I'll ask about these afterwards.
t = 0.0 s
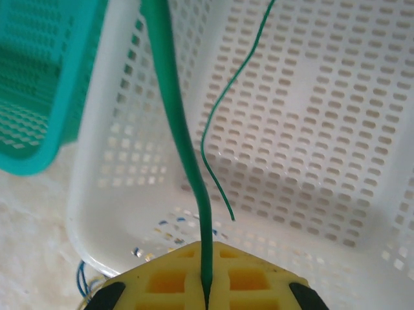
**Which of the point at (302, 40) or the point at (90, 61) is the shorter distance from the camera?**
the point at (90, 61)

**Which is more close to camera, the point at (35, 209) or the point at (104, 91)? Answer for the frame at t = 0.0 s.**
the point at (104, 91)

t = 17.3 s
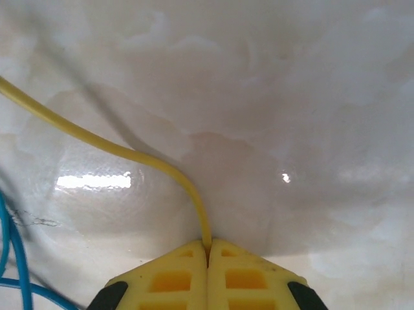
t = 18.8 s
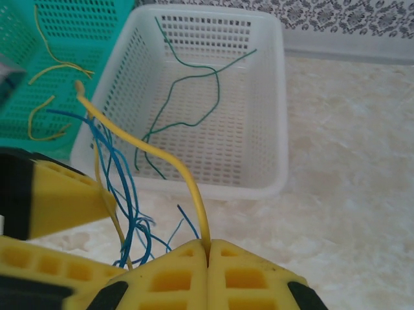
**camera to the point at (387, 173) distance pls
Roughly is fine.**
approximately 16 in

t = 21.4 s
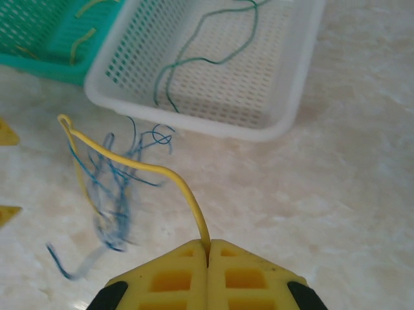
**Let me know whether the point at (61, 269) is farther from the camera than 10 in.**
yes

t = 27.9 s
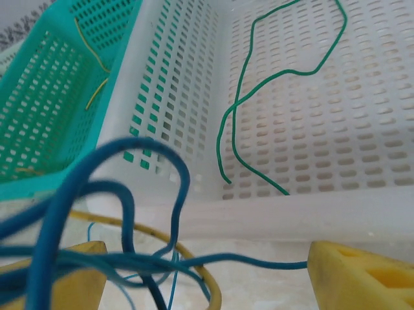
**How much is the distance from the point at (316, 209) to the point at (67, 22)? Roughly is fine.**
approximately 20 in

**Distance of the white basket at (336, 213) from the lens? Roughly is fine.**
approximately 3 in

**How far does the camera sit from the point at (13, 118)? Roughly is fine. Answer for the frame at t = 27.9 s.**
approximately 14 in

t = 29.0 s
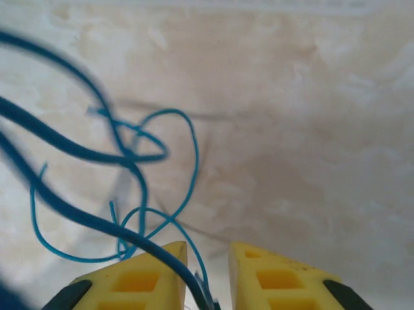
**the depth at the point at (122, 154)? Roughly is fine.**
approximately 6 in

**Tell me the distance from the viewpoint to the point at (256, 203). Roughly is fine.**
approximately 5 in

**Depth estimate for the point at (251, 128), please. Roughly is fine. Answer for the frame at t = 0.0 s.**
approximately 9 in

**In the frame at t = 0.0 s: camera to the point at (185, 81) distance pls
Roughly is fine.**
approximately 9 in

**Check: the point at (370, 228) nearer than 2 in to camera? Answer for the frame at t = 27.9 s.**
no

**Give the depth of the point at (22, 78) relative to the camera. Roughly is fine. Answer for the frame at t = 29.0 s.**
approximately 6 in

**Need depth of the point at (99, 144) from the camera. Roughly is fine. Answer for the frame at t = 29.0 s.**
approximately 6 in

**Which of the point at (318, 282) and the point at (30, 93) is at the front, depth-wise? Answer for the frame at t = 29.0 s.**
the point at (318, 282)

